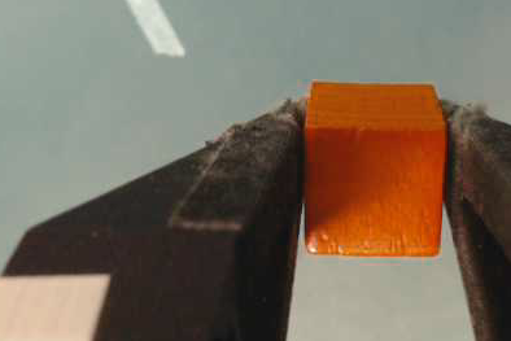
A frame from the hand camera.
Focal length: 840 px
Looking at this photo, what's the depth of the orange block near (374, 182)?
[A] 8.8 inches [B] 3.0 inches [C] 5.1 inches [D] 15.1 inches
C
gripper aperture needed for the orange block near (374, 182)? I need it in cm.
2.1 centimetres
